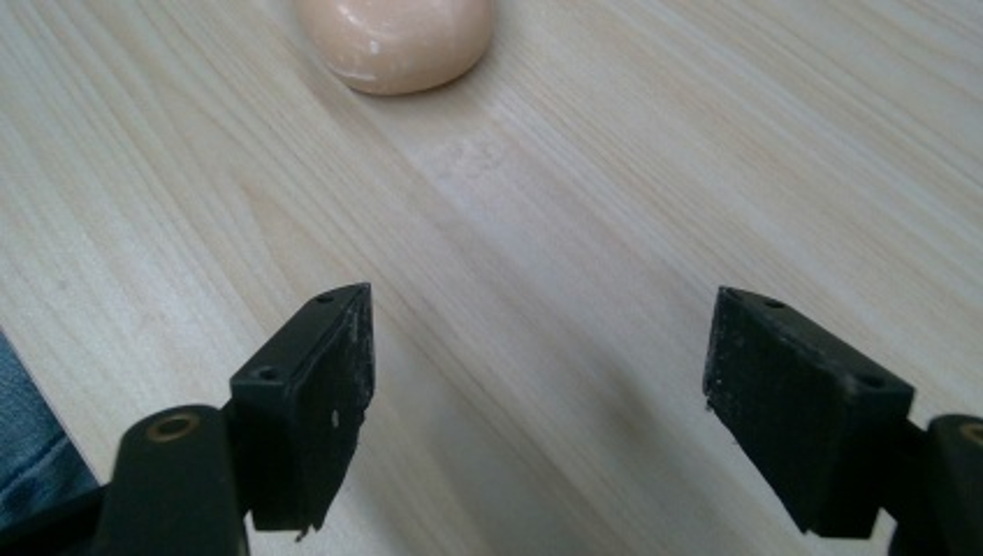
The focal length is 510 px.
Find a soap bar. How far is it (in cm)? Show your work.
Location: (397, 45)
Opposite edges: (318, 47), (485, 47)
Apparent span = 485 - 318 = 167 px
Physical span: about 4.6 cm
Distance = focal length * physical span / apparent span = 510 * 4.6 / 167 = 14.0 cm
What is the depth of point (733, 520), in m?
0.117
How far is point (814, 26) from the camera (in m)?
0.163
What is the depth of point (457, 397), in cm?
12.5
